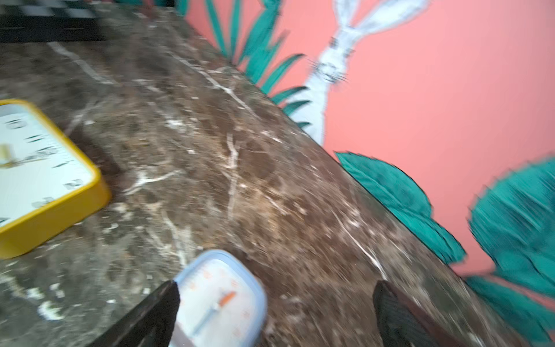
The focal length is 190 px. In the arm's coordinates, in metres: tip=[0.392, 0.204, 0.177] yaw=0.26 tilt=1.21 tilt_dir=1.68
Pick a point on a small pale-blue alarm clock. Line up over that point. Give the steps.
Small pale-blue alarm clock: at (218, 300)
Where the gripper would land: (228, 323)
Gap right in the picture ≈ -0.012 m
Gap up in the picture ≈ 0.017 m
Picture right, in the arm's axes = (cos(yaw), sin(yaw)) = (cos(0.26), sin(0.26)) = (0.966, 0.257)
Picture up, in the arm's axes = (-sin(yaw), cos(yaw)) = (-0.257, 0.966)
Move = gap right × picture right + gap up × picture up = -0.012 × (0.966, 0.257) + 0.017 × (-0.257, 0.966) = (-0.016, 0.013) m
Target = tip + move = (0.392, 0.204) + (-0.016, 0.013) = (0.376, 0.217) m
Length of the move = √((-0.016)² + 0.013²) = 0.021 m
Already lined up (within 0.02 m)? 0.021 ≥ 0.02, so no
